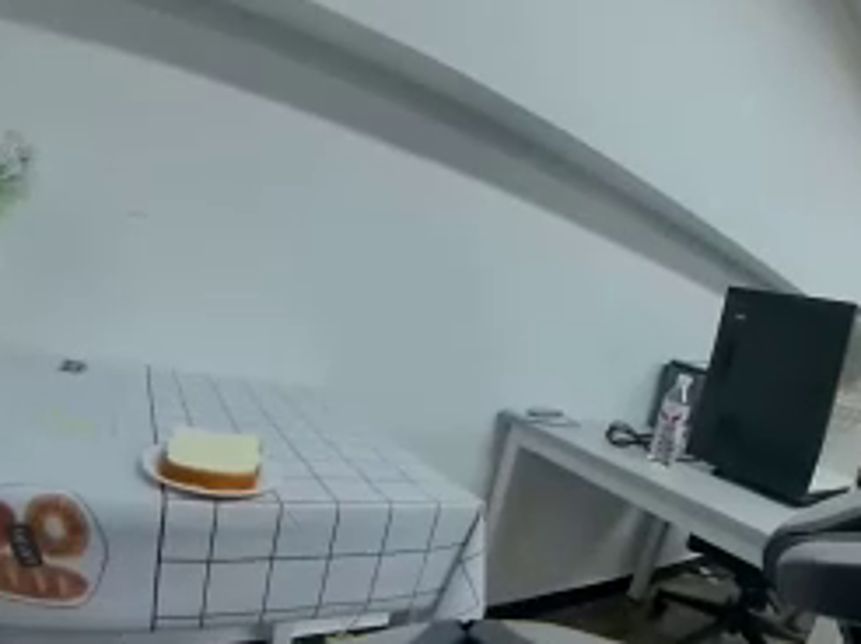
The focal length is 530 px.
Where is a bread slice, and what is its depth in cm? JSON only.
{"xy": [204, 460], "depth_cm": 49.4}
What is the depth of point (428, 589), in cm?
59.2
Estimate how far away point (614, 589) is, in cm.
177.8
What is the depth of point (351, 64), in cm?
88.3
